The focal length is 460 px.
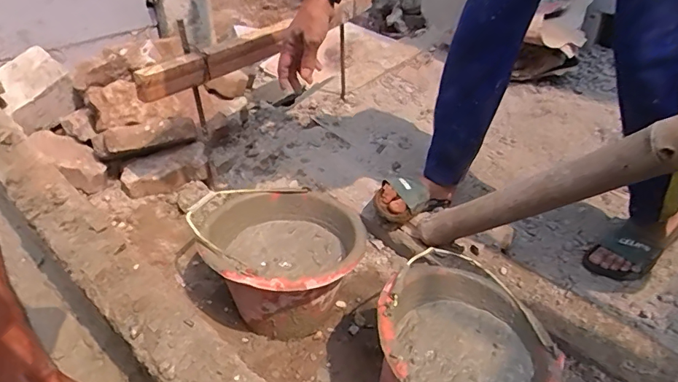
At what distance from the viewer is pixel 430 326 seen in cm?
79.7

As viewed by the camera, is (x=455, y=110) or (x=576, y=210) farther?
(x=576, y=210)

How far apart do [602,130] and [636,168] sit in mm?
928

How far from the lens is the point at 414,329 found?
797mm

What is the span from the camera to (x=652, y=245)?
43.60 inches

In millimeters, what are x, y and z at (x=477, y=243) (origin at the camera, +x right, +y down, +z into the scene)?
(340, 128, 1137)

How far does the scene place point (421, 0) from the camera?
232.0 cm

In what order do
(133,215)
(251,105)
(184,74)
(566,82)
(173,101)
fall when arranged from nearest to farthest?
(184,74) → (133,215) → (173,101) → (251,105) → (566,82)

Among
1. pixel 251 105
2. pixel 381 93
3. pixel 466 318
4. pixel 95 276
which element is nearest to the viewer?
pixel 95 276

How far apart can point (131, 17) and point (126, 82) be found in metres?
0.470

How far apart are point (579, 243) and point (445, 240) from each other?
39.3 centimetres

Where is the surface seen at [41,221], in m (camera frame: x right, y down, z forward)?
(-0.451, 0.047, 0.705)

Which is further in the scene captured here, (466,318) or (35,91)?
(35,91)

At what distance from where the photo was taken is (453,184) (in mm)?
1186

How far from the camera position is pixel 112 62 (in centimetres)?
122.1

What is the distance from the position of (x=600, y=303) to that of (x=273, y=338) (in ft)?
2.378

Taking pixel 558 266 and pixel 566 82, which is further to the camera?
pixel 566 82

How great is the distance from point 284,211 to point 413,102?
1.009 metres

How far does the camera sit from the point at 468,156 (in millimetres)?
1114

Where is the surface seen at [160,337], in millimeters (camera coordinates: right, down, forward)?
(-210, 172, 546)

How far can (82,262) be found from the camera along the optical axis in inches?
25.20

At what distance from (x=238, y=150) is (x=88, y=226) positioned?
0.697 m

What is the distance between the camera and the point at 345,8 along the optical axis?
4.800ft
